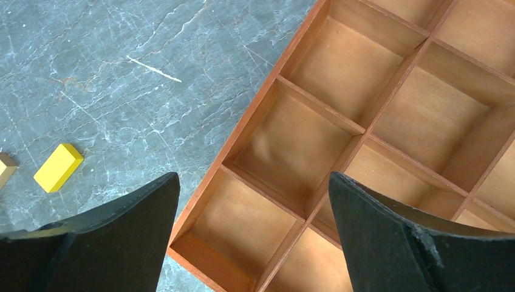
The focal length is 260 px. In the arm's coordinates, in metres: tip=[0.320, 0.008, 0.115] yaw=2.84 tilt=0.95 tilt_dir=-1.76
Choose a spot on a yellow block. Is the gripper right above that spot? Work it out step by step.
Yellow block: at (56, 170)
Going straight down, the gripper lands at: (271, 169)
Offset right in the picture ≈ -0.227 m
Offset up in the picture ≈ -0.003 m
Picture right, in the arm's axes = (cos(yaw), sin(yaw)) = (cos(2.84), sin(2.84)) = (-0.955, 0.297)
Picture up, in the arm's axes = (-sin(yaw), cos(yaw)) = (-0.297, -0.955)
Move = offset right · picture right + offset up · picture up = -0.227 · (-0.955, 0.297) + (-0.003) · (-0.297, -0.955) = (0.218, -0.065) m
New position = tip + move = (0.320, 0.008) + (0.218, -0.065) = (0.538, -0.057) m
Length of the move = √(0.218² + (-0.065)²) = 0.227 m
Lined up (within 0.02 m)? 0.227 ≥ 0.02, so no
